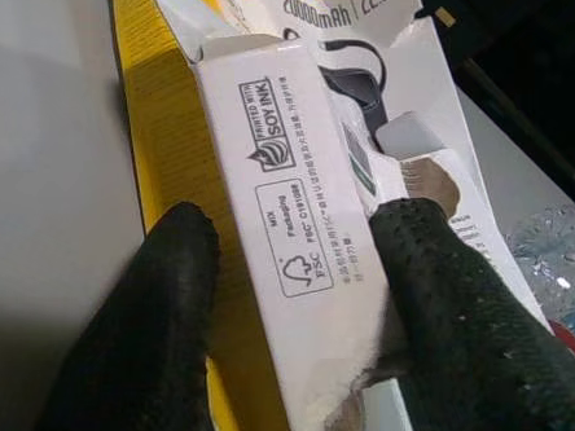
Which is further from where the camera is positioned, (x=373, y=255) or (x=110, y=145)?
(x=110, y=145)

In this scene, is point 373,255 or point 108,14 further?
point 108,14

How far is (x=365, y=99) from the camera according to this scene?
0.565ft

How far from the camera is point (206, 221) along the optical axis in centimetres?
9.6

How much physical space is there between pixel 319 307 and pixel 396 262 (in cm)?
1.4

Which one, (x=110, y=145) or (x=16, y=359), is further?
(x=110, y=145)

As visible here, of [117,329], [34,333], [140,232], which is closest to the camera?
[117,329]

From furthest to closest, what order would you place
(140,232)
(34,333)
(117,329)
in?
(140,232), (34,333), (117,329)

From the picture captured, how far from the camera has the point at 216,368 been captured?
105 mm

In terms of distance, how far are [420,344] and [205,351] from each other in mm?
31

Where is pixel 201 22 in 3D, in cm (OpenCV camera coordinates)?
(-2.0, -4.5, 11.7)

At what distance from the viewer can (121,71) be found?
0.152m

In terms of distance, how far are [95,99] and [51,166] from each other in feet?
0.104

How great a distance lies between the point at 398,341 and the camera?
0.082m

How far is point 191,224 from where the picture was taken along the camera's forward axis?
0.299 feet

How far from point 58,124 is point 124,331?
75 mm

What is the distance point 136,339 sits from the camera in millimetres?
66

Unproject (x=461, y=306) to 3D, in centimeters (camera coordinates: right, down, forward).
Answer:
(2.2, 1.2, 7.0)

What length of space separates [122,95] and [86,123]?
0.072 ft

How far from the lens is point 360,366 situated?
0.082m

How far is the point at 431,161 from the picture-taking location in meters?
0.160

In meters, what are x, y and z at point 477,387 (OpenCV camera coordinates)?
(0.022, 0.020, 0.064)
